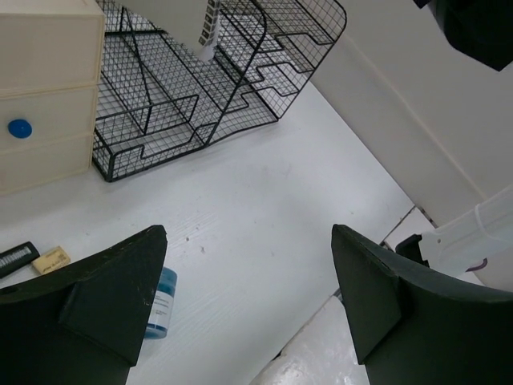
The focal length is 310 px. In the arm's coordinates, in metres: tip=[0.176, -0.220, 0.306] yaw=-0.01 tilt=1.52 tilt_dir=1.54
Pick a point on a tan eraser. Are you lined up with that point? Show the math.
Tan eraser: pixel (56, 258)
Spot straight below the gripper: (141, 345)
Gap right in the image ≈ -0.116 m
Gap up in the image ≈ 0.081 m
Image right, in the arm's axes = (cos(yaw), sin(yaw)) = (cos(-0.01), sin(-0.01)) = (1.000, -0.010)
Image up, in the arm's axes = (-sin(yaw), cos(yaw)) = (0.010, 1.000)
Move = gap right · image right + gap up · image up = -0.116 · (1.000, -0.010) + 0.081 · (0.010, 1.000) = (-0.115, 0.082) m
New position = tip + move = (0.176, -0.220) + (-0.115, 0.082) = (0.061, -0.138) m
Length of the move = √((-0.115)² + 0.082²) = 0.141 m
Lined up (within 0.02 m)? 0.141 ≥ 0.02, so no
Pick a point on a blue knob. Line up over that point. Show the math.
Blue knob: pixel (20, 128)
Spot straight below the gripper: (141, 345)
Gap right in the image ≈ -0.170 m
Gap up in the image ≈ 0.159 m
Image right, in the arm's axes = (cos(yaw), sin(yaw)) = (cos(-0.01), sin(-0.01)) = (1.000, -0.010)
Image up, in the arm's axes = (-sin(yaw), cos(yaw)) = (0.010, 1.000)
Move = gap right · image right + gap up · image up = -0.170 · (1.000, -0.010) + 0.159 · (0.010, 1.000) = (-0.168, 0.161) m
New position = tip + move = (0.176, -0.220) + (-0.168, 0.161) = (0.008, -0.059) m
Length of the move = √((-0.168)² + 0.161²) = 0.233 m
Lined up to begin with (within 0.02 m)? 0.233 ≥ 0.02, so no
